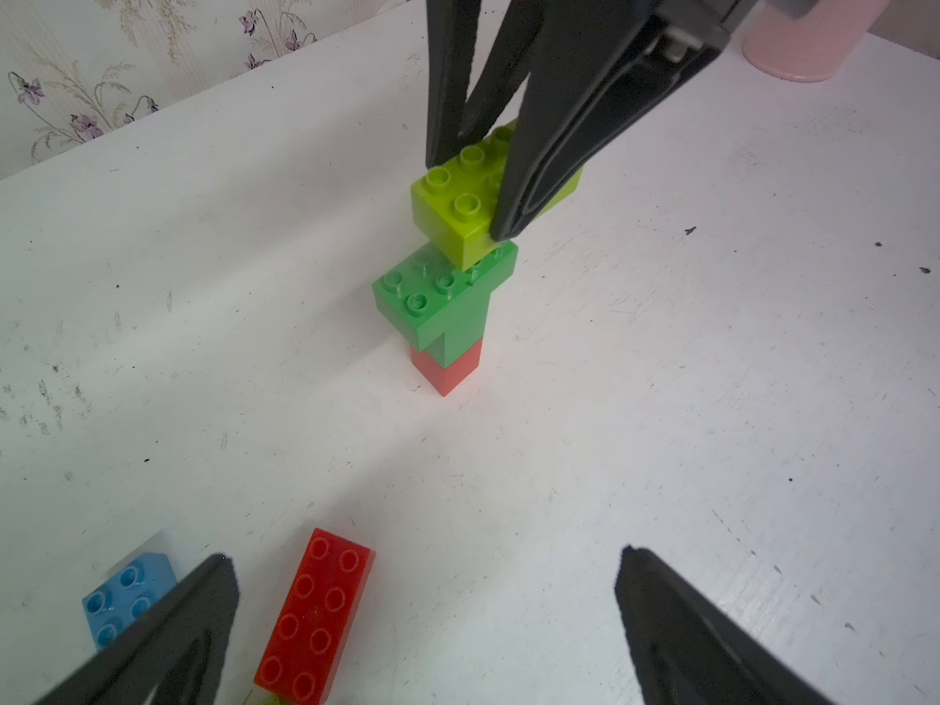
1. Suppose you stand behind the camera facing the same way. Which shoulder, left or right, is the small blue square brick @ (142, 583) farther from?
Right.
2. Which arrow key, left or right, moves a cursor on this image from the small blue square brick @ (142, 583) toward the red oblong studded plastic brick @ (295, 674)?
Right.
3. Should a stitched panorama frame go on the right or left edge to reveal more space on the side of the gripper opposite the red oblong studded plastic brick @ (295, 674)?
Right.
